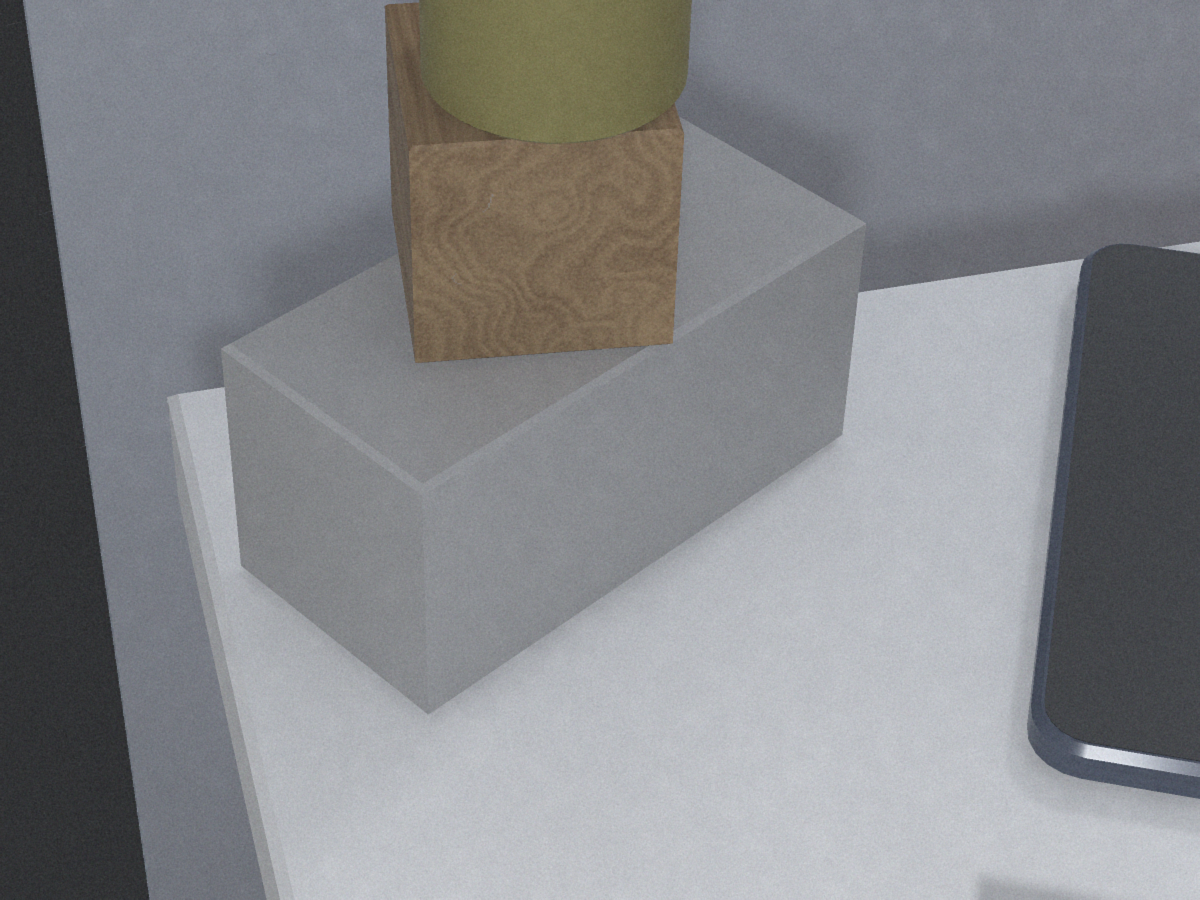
| the spot at (1027,356) depth from viewpoint | 19.8 inches |
| nearer to lens (the spot at (220,429) / the block near (535,450)) | the block near (535,450) |
| viewer distance to the spot at (835,419) | 18.8 inches |
| depth to the spot at (502,629) | 16.9 inches |
